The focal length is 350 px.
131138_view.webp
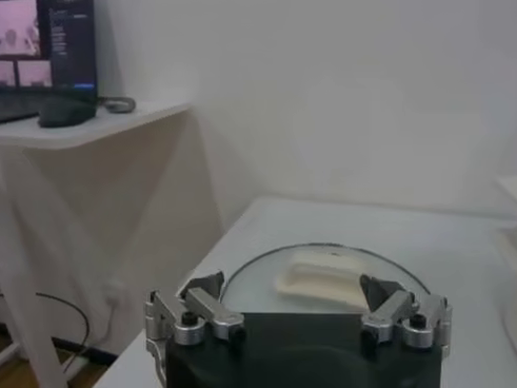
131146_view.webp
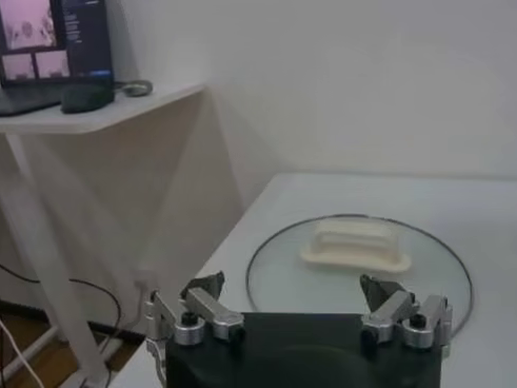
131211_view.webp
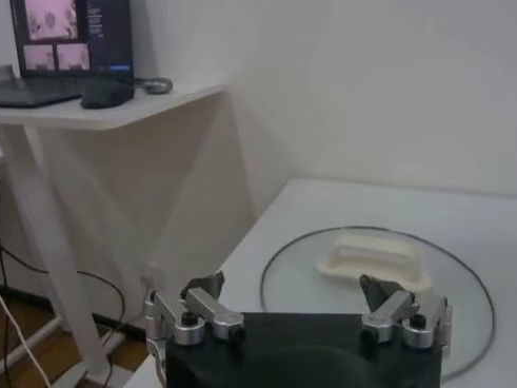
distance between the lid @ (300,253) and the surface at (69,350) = 120.9 centimetres
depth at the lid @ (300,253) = 51.0 centimetres
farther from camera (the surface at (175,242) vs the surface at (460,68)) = The surface at (175,242)
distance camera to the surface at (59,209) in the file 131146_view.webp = 113.5 centimetres
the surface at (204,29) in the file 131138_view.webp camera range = 71.3 centimetres
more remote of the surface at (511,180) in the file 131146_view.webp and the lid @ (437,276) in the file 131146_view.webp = The surface at (511,180) in the file 131146_view.webp
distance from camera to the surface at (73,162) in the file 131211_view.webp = 105.9 centimetres
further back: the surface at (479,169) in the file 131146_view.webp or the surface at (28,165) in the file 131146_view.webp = The surface at (28,165) in the file 131146_view.webp
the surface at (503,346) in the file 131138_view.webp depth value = 36.3 centimetres
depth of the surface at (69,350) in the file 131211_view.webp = 131.2 centimetres
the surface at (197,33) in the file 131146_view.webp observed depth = 73.8 centimetres
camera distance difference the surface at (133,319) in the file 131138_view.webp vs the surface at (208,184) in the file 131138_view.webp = 27.5 centimetres
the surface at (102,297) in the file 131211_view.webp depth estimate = 128.6 centimetres
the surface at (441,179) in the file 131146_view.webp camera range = 65.7 centimetres
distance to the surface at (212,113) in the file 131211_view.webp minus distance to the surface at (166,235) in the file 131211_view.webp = -21.6 centimetres
